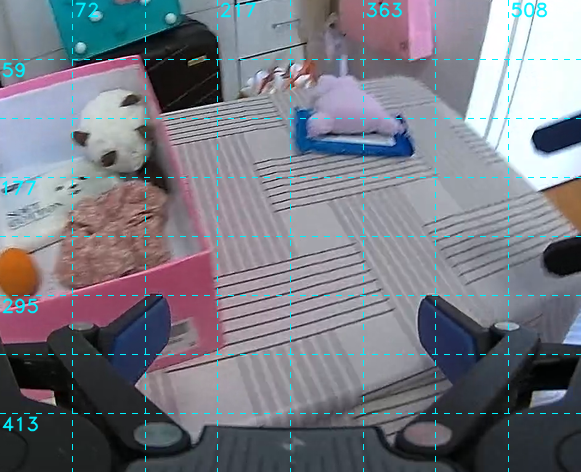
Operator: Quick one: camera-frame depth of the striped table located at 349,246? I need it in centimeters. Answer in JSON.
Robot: {"result_cm": 40.3}
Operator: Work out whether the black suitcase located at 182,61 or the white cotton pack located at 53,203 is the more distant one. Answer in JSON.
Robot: {"result": "black suitcase"}
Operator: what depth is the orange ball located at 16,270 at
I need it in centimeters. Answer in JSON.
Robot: {"result_cm": 33.3}
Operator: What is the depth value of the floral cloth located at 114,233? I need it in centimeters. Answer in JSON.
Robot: {"result_cm": 34.8}
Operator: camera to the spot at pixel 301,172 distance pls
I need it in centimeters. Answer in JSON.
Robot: {"result_cm": 47.2}
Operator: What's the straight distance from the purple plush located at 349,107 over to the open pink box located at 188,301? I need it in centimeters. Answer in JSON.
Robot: {"result_cm": 29.9}
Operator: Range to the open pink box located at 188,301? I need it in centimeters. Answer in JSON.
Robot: {"result_cm": 27.1}
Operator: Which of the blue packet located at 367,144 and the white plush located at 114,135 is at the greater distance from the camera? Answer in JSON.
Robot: {"result": "blue packet"}
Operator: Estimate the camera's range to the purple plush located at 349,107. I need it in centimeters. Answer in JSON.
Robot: {"result_cm": 47.8}
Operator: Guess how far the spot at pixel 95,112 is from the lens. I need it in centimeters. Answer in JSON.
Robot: {"result_cm": 40.2}
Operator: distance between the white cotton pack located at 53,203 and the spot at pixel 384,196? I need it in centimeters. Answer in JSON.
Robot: {"result_cm": 32.2}
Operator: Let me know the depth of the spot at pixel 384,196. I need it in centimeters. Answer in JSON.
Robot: {"result_cm": 45.0}
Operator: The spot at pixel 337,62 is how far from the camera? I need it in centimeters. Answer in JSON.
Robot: {"result_cm": 137.4}
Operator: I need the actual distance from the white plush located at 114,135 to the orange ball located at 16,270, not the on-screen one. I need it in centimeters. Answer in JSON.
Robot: {"result_cm": 15.6}
